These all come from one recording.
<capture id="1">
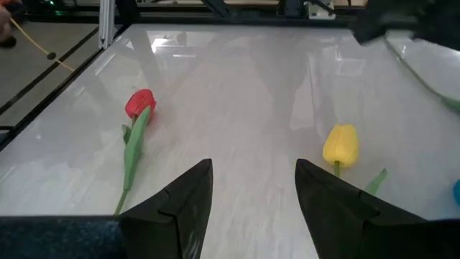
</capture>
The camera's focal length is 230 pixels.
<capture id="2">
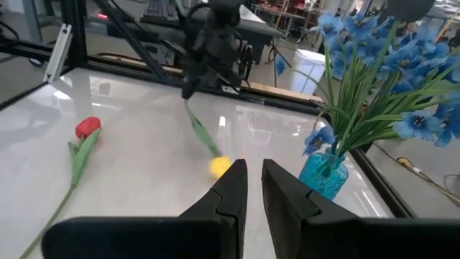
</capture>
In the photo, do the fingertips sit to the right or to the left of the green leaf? right
